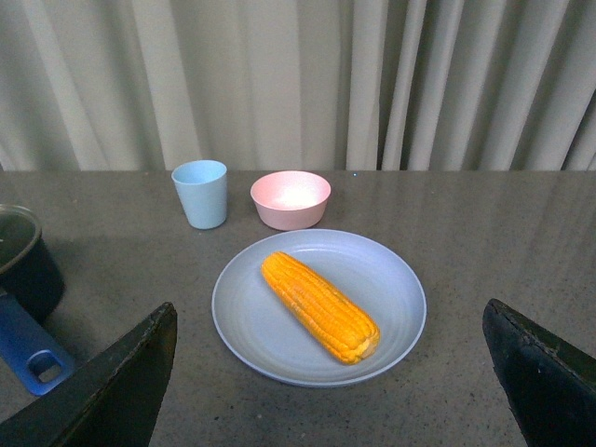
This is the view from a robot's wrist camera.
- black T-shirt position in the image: Can't see any black T-shirt.
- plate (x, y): x=391, y=279
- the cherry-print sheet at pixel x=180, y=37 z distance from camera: Not in frame.
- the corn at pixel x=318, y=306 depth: 35.3cm.
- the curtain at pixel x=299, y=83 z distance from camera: 59.9cm.
